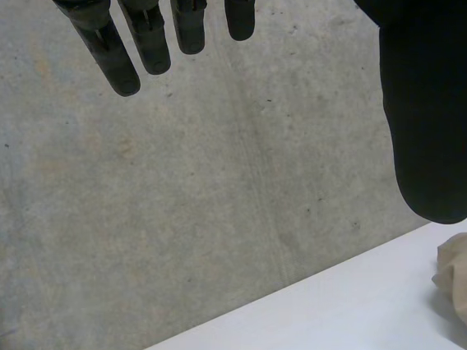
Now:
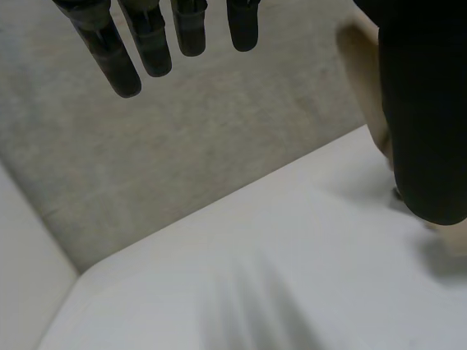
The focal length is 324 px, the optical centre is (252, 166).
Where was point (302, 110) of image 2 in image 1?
[284, 245]
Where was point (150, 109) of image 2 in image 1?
[139, 233]
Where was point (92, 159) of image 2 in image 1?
[68, 278]
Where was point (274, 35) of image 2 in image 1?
[266, 175]
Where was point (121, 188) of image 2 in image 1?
[91, 310]
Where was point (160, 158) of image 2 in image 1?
[139, 281]
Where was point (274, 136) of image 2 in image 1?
[254, 268]
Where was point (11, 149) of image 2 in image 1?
out of view
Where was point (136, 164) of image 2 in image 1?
[113, 286]
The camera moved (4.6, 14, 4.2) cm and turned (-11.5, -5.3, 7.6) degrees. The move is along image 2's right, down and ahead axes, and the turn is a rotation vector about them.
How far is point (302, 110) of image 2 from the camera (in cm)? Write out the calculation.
Match in image 1: (284, 245)
Lens distortion: small
Corrected for the turn = (284, 245) rotated by (11.5, 5.3, -7.6) degrees = (319, 172)
Disparity in y = 172 − 110 = 62 px
Pixels from centre = 172 − 166 = 6 px
Depth = (focal length × move down − pixels from centre × move ahead) ÷ disparity = (324 × 14 − 6 × 4.2) ÷ 62 = (4536 − 25.2) ÷ 62 = 4510.8 ÷ 62 = 72.8 cm
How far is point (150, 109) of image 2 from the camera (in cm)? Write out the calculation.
Match in image 1: (139, 233)
Lens distortion: small
Corrected for the turn = (139, 233) rotated by (11.5, 5.3, -7.6) degrees = (179, 178)
Disparity in y = 178 − 109 = 69 px
Pixels from centre = 178 − 166 = 12 px
Depth = (focal length × move down − pixels from centre × move ahead) ÷ disparity = (324 × 14 − 12 × 4.2) ÷ 69 = (4536 − 50.4) ÷ 69 = 4485.6 ÷ 69 = 65.0 cm
